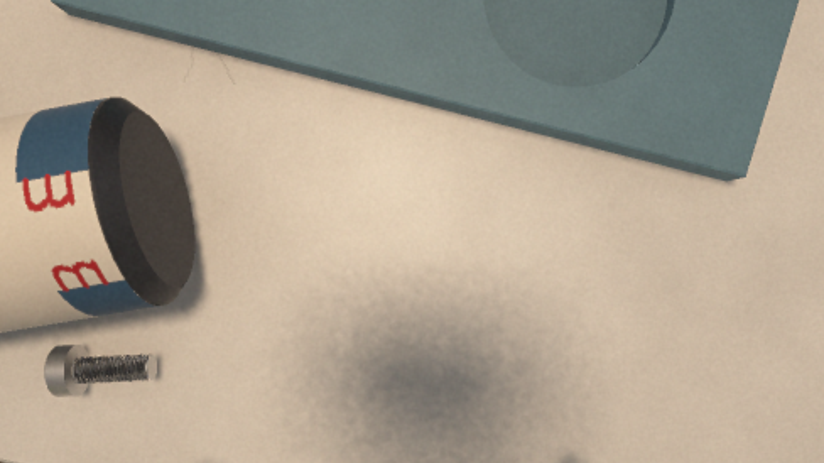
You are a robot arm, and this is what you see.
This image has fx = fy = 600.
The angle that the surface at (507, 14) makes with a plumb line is 90 degrees.
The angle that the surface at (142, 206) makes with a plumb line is 0 degrees.
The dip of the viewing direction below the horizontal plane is 87 degrees.
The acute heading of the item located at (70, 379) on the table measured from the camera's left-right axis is 3 degrees.
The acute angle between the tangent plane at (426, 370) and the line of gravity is 90 degrees.
